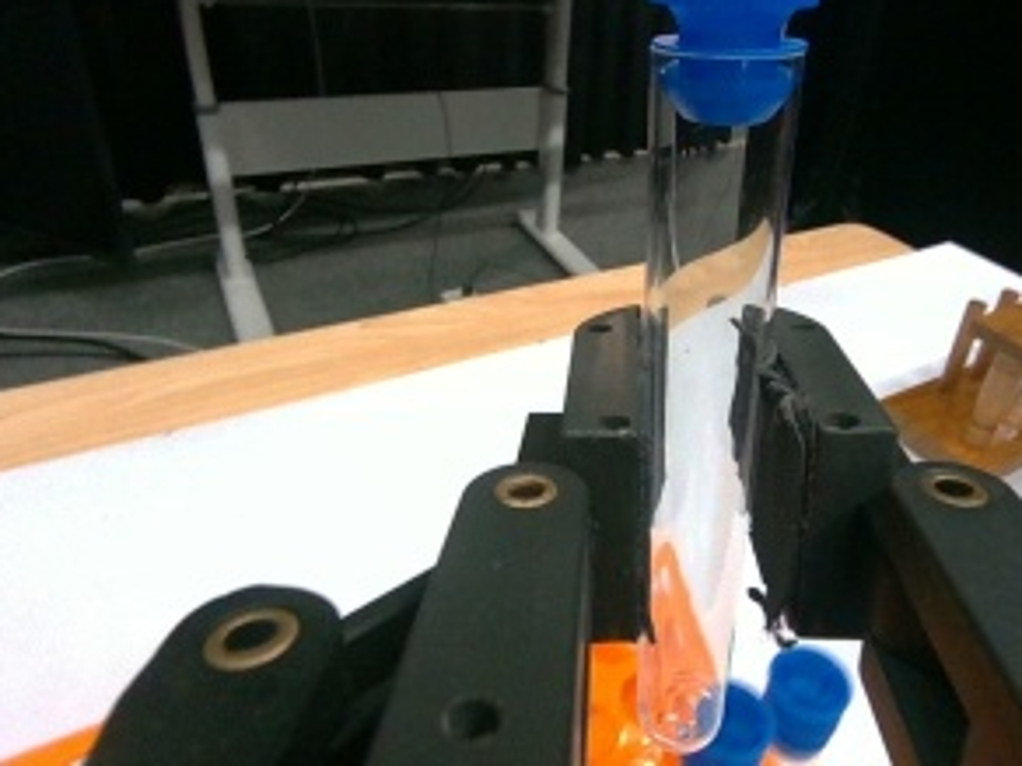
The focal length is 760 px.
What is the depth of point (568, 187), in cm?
236.6
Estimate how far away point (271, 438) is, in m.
0.363
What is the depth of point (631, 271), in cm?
59.5
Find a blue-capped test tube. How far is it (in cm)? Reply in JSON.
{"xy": [712, 246], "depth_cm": 7.4}
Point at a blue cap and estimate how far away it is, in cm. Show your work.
Pixel: (806, 697)
Edges: (768, 701), (848, 701)
Span in pixels = 848 − 768 = 80 px
Actual span ≈ 1.6 cm
Depth = focal length × actual span ÷ span in pixels = 760 × 1.6 ÷ 80 = 15.2 cm
